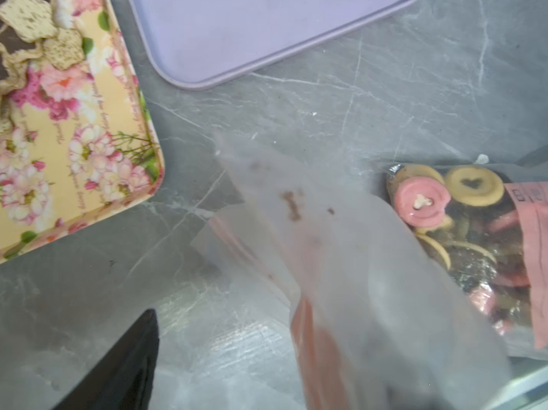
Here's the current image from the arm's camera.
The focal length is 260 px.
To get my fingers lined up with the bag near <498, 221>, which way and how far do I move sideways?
149 mm to the right to line up with the bag near <498, 221>.
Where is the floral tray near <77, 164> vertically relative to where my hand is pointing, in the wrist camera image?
Target offset 10 mm up.
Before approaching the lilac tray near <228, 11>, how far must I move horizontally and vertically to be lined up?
Move the gripper 16 mm to the left and 105 mm up.
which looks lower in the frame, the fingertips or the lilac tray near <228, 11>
In the frame, the fingertips appear lower than the lilac tray near <228, 11>.
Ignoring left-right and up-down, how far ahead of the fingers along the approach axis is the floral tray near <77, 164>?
Close to 111 mm.
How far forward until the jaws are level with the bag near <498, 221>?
64 mm.
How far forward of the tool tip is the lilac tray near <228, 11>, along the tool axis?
Around 168 mm to go.
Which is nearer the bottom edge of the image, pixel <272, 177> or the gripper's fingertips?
The gripper's fingertips are closer to the bottom edge than pixel <272, 177>.
